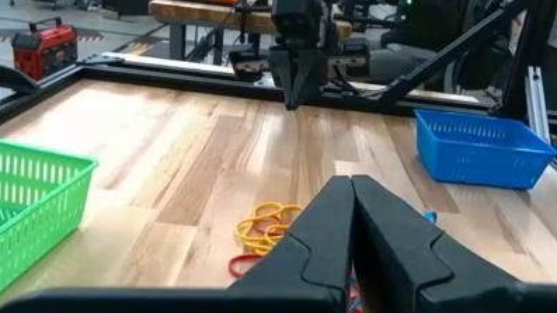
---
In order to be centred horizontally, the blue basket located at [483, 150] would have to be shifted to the left.
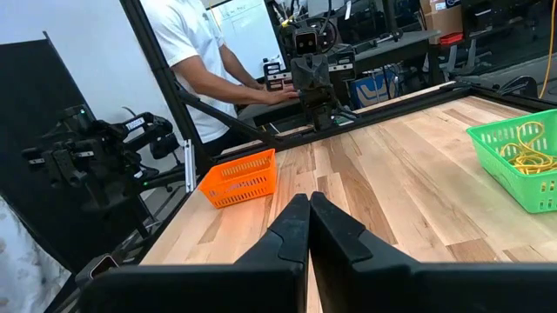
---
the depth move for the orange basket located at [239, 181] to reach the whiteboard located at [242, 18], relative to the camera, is farther
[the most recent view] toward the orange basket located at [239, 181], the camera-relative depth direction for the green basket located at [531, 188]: farther
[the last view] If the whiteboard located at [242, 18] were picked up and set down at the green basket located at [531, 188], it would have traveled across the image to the right.
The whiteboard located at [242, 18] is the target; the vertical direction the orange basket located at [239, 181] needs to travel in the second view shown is up.
